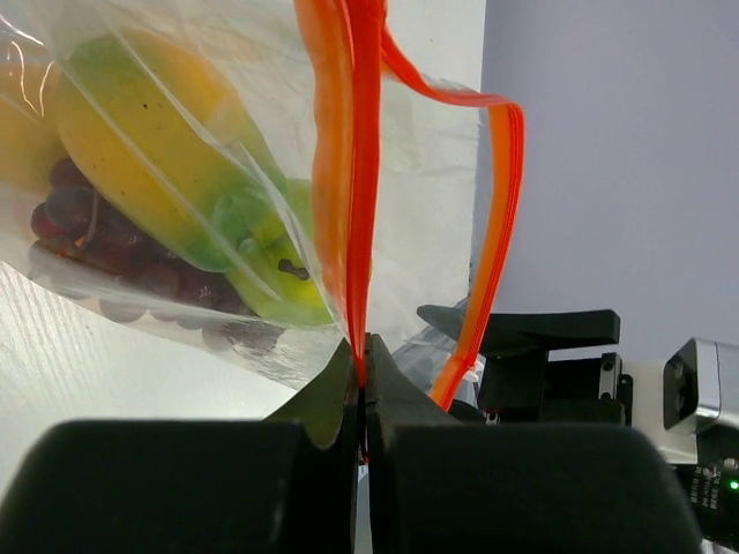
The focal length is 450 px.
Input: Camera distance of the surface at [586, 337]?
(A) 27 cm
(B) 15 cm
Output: A
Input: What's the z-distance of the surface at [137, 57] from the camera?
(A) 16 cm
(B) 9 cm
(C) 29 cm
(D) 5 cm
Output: C
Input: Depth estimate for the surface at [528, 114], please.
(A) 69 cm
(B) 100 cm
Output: A
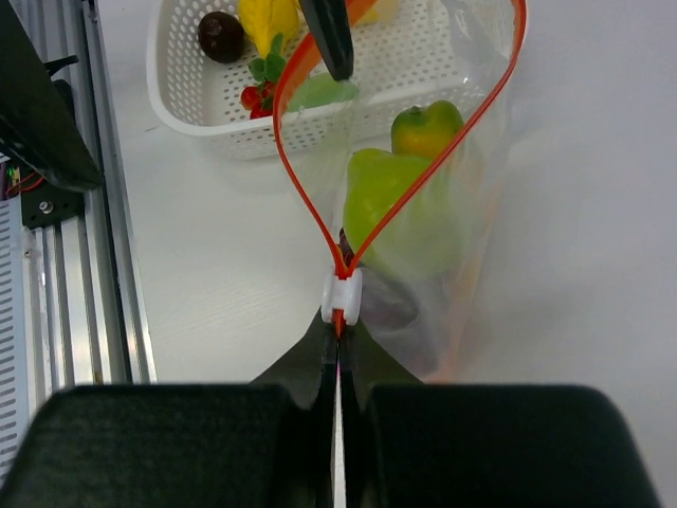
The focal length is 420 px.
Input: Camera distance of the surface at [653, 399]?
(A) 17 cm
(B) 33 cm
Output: B
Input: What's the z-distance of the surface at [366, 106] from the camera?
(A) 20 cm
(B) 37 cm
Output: B
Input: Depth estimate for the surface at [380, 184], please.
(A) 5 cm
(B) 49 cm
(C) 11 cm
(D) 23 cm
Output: D
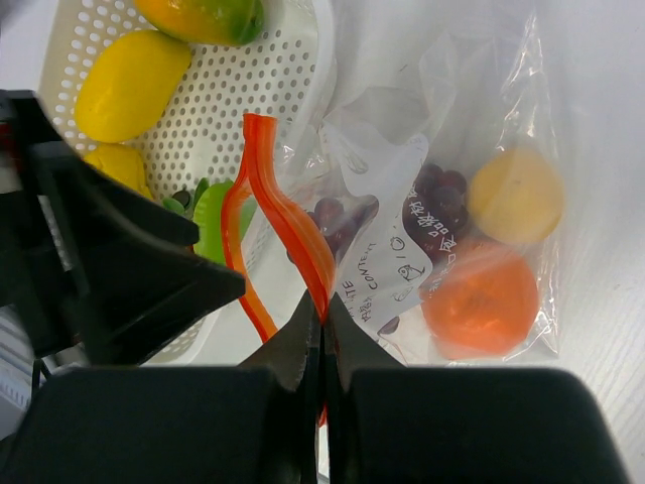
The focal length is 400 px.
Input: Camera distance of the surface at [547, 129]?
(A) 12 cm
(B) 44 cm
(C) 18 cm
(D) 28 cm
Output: D
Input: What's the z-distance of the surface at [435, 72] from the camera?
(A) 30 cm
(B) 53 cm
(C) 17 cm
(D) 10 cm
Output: A
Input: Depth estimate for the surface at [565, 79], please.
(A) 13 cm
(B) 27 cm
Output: B
